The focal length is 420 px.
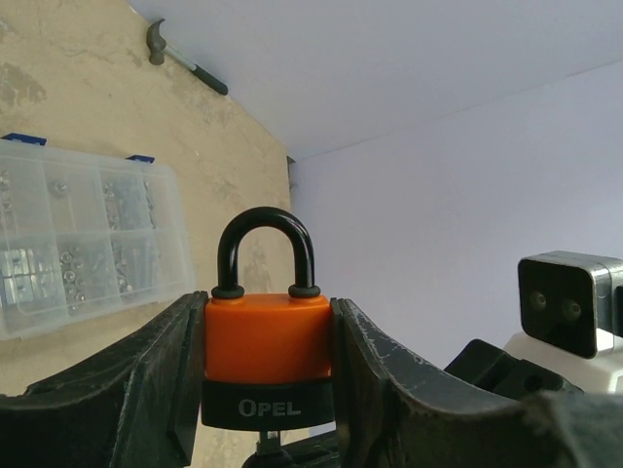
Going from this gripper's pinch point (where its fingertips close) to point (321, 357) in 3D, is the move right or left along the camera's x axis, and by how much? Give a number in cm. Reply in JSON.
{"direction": "right", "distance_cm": 1.8}

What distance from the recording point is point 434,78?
701mm

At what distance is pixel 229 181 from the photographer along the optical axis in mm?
625

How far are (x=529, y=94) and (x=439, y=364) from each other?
1.620ft

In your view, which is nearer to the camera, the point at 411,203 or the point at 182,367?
the point at 182,367

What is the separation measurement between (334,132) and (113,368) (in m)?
0.783

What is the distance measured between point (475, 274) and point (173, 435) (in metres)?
0.683

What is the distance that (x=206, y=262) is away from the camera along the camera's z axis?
0.532 m

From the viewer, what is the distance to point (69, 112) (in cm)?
38.2

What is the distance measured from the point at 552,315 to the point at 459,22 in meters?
0.527

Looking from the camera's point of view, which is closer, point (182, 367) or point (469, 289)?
point (182, 367)

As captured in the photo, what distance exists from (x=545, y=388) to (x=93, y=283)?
0.311 metres

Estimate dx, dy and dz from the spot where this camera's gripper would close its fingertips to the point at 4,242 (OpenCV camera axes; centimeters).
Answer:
(-19.0, -2.0, 11.9)

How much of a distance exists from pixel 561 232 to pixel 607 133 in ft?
0.580

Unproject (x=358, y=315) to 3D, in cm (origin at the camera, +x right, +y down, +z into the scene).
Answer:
(1.3, 2.3, 11.9)

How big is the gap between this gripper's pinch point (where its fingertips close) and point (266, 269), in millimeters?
534

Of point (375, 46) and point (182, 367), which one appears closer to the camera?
point (182, 367)

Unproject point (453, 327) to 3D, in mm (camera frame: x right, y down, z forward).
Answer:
(233, 153, 698)

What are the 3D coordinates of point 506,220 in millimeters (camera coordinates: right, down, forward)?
(325, -22, 711)

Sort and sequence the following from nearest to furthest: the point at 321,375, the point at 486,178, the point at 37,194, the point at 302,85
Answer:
the point at 321,375 < the point at 37,194 < the point at 302,85 < the point at 486,178

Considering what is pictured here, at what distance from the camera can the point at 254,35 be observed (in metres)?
0.575

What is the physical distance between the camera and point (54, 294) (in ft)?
0.958

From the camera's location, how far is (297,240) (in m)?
0.139

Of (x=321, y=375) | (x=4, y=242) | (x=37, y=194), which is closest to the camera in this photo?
(x=321, y=375)

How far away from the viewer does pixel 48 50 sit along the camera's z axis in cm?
37.5

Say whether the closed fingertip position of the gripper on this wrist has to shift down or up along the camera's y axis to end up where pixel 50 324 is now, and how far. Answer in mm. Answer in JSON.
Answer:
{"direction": "down", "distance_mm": 38}

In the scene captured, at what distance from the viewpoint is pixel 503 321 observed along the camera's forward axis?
67.0cm
